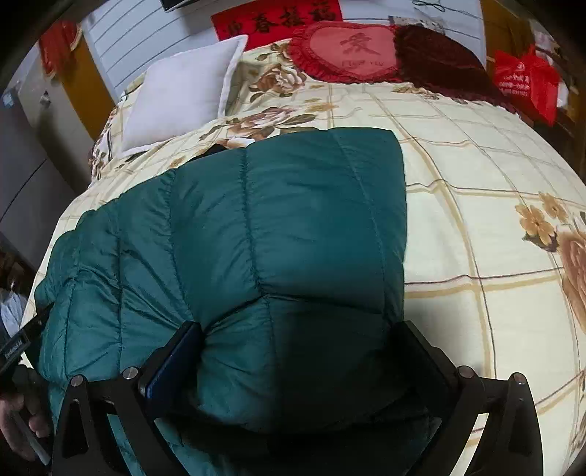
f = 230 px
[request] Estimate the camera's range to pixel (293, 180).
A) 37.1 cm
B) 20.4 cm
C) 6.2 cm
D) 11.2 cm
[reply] D
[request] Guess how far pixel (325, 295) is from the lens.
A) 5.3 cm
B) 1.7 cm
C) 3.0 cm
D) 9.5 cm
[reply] D
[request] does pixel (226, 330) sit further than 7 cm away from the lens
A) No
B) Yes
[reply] B
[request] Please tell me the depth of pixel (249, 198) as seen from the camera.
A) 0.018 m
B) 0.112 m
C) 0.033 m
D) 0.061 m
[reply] B
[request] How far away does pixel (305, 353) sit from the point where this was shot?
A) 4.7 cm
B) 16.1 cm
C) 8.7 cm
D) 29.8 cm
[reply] C
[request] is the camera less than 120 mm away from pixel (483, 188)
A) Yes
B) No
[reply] B
